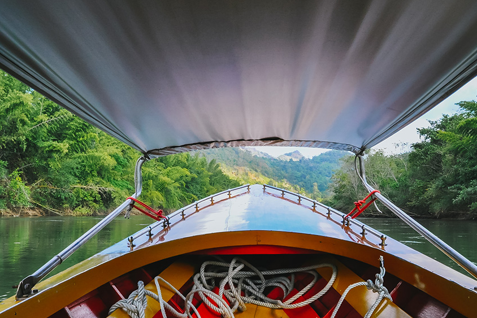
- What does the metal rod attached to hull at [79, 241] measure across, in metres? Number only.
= 0.03
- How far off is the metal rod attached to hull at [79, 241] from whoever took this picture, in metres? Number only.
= 1.69
